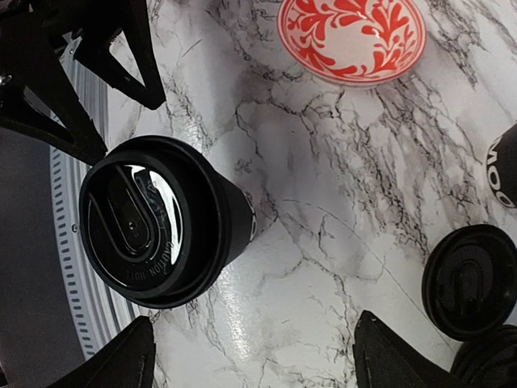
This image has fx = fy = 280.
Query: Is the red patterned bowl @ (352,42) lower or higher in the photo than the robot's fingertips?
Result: higher
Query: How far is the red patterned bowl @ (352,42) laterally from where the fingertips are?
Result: right by 9.0 cm
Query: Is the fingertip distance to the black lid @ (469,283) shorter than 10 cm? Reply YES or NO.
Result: NO
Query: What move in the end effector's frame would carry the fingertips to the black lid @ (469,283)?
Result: right by 17.2 cm; down by 5.0 cm; forward by 5.5 cm
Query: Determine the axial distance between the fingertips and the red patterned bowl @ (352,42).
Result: approx. 18.8 cm
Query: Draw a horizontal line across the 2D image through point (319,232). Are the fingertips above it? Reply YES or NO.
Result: NO
